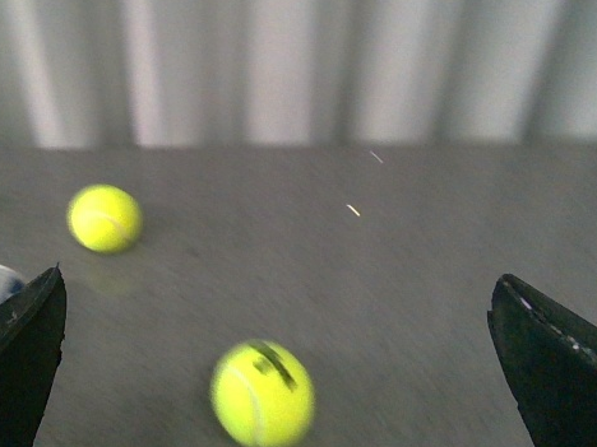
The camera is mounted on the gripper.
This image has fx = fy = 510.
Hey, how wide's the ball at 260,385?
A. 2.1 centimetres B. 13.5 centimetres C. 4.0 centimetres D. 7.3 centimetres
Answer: D
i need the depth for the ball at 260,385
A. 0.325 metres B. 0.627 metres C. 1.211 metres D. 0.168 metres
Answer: A
